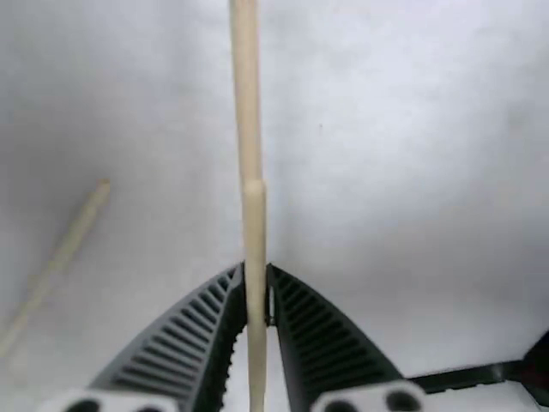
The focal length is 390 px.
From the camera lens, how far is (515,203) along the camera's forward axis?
0.14 metres

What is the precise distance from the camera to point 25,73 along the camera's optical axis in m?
0.12

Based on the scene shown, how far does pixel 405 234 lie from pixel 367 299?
0.03m

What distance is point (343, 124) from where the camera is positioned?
12.6 centimetres

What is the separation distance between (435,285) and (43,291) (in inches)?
6.32

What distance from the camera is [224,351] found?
9.8 centimetres

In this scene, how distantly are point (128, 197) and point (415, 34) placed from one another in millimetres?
107

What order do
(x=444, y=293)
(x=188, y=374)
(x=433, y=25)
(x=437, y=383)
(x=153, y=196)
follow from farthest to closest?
(x=437, y=383)
(x=444, y=293)
(x=153, y=196)
(x=433, y=25)
(x=188, y=374)

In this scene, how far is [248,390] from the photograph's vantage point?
0.625ft

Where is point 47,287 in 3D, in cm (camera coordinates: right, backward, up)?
(-9.1, -15.6, -3.3)

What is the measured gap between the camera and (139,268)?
15.3 cm

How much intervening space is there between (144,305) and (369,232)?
97 mm

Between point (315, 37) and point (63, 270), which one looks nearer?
point (315, 37)

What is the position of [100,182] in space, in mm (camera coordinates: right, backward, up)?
(-60, -134, 8)

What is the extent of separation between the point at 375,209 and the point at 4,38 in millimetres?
128

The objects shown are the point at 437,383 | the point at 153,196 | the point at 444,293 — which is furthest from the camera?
the point at 437,383

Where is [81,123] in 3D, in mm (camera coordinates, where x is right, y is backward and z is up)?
(-61, -123, 26)

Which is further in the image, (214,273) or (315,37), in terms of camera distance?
(214,273)

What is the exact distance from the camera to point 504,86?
122 mm

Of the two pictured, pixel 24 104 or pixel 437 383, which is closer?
pixel 24 104

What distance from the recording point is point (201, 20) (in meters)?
0.11

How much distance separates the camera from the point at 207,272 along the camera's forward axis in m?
0.15

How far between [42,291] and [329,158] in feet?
0.41
